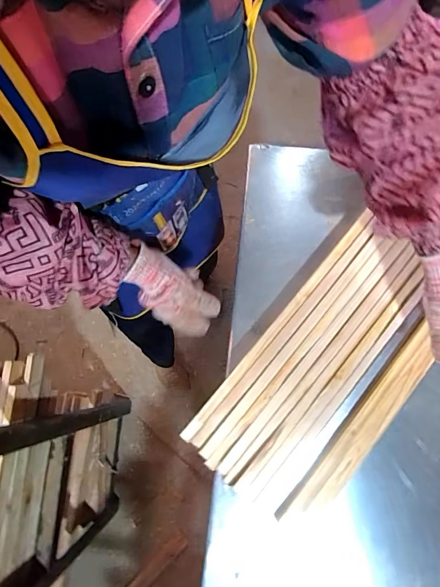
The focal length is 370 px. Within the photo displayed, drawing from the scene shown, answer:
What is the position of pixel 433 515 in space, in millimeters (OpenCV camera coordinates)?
(279, 290, 499)

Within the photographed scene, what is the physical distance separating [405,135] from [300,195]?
0.26 m

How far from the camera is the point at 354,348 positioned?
51.0 centimetres

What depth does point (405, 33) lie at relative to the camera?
301 mm

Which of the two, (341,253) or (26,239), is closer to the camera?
(26,239)

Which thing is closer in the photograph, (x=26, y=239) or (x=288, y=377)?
(x=26, y=239)

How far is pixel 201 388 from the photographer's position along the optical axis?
48.48 inches

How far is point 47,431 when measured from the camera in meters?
0.74

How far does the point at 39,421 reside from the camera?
2.366 feet

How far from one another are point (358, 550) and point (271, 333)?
0.990 feet

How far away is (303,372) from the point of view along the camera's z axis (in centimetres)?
50.3

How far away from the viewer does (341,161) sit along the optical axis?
39.5 cm

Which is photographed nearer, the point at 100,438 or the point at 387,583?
the point at 387,583

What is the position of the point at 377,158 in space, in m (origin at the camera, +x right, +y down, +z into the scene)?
(0.158, -0.136, 0.370)

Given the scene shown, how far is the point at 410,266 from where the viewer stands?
0.52m

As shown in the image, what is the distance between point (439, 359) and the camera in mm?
459

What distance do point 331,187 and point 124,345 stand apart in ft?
3.03

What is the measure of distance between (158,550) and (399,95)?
1.26 m

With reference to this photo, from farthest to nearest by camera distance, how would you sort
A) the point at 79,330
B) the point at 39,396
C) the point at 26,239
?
the point at 79,330 → the point at 39,396 → the point at 26,239

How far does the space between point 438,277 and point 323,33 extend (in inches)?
11.11

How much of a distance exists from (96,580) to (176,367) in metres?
0.65

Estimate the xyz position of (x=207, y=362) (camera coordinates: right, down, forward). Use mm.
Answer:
(-42, 231, 1244)

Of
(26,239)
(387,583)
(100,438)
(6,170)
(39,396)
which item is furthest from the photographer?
(100,438)
